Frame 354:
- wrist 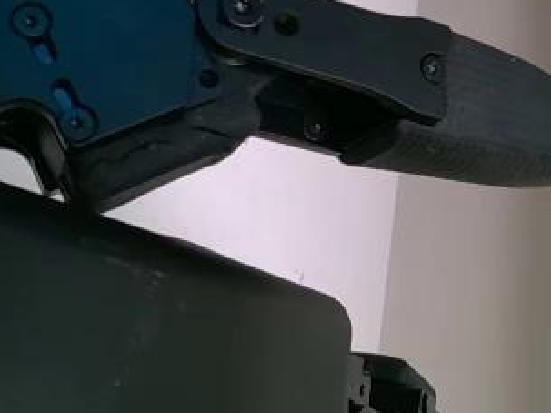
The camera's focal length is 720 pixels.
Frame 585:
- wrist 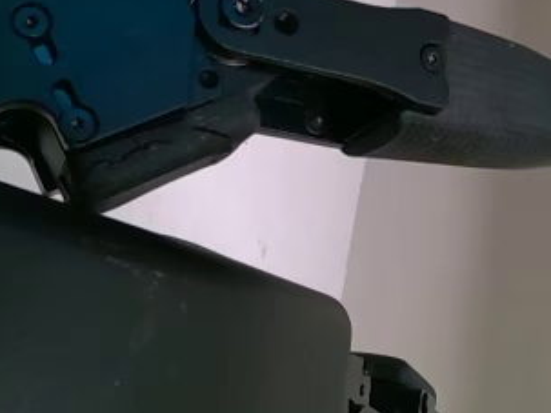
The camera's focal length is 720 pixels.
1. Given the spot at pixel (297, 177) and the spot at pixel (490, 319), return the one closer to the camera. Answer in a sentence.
Between the spot at pixel (297, 177) and the spot at pixel (490, 319), the one that comes first in depth is the spot at pixel (297, 177).
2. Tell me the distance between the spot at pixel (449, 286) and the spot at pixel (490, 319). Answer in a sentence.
The spot at pixel (490, 319) lies at a distance from the spot at pixel (449, 286) of about 5.3 cm.
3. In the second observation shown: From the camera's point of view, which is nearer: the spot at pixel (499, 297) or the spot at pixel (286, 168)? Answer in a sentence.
In the depth comparison of the spot at pixel (499, 297) and the spot at pixel (286, 168), the closer one is the spot at pixel (286, 168).
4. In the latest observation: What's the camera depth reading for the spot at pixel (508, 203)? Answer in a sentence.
By my estimate, the spot at pixel (508, 203) is 80.9 cm from the camera.
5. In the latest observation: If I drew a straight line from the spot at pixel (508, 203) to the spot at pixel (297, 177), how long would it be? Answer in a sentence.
distance from the spot at pixel (508, 203) to the spot at pixel (297, 177) is roughly 32.4 cm
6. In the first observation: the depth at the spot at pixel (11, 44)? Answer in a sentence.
Relative to the camera, the spot at pixel (11, 44) sits at a depth of 7.9 cm.
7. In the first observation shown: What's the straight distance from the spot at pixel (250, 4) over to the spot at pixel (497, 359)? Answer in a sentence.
The 3D distance between the spot at pixel (250, 4) and the spot at pixel (497, 359) comes to 72.9 cm.
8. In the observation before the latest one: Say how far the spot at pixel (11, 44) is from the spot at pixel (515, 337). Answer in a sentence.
As the crow flies, the spot at pixel (11, 44) to the spot at pixel (515, 337) is 74.8 cm.
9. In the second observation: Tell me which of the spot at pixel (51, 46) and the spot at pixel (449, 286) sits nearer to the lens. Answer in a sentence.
Of the spot at pixel (51, 46) and the spot at pixel (449, 286), nearest the camera position is the spot at pixel (51, 46).
